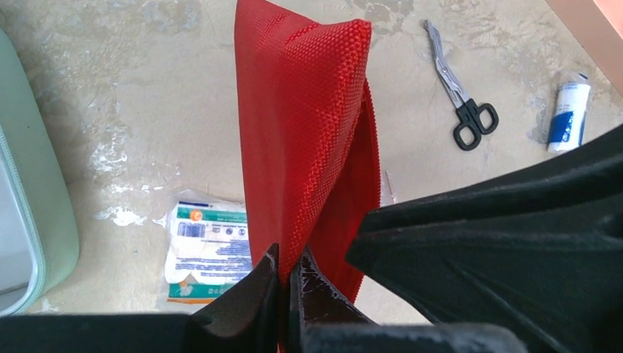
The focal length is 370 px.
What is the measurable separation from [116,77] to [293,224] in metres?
0.273

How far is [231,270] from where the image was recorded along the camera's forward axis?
32.6 centimetres

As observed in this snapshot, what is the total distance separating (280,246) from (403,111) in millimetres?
308

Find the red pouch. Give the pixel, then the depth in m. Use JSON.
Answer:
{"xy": [302, 109], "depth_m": 0.098}

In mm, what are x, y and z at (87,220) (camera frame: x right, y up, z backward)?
(-187, -37, -300)

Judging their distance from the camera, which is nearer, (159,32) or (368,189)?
(368,189)

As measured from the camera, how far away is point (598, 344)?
0.094 metres

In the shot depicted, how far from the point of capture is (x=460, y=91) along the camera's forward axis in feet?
1.322

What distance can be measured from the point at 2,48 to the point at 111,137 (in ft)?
0.298

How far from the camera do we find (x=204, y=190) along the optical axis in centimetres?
32.8

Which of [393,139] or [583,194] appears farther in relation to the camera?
[393,139]

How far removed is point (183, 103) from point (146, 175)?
0.070 m

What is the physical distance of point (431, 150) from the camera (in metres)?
0.396

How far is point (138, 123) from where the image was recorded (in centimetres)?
31.1

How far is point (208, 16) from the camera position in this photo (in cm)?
32.8

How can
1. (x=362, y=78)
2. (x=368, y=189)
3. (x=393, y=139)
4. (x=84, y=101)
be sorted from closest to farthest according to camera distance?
(x=362, y=78)
(x=368, y=189)
(x=84, y=101)
(x=393, y=139)

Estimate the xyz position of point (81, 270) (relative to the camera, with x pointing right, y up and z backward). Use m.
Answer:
(-0.192, -0.078, -0.299)

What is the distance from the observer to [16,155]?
0.731ft
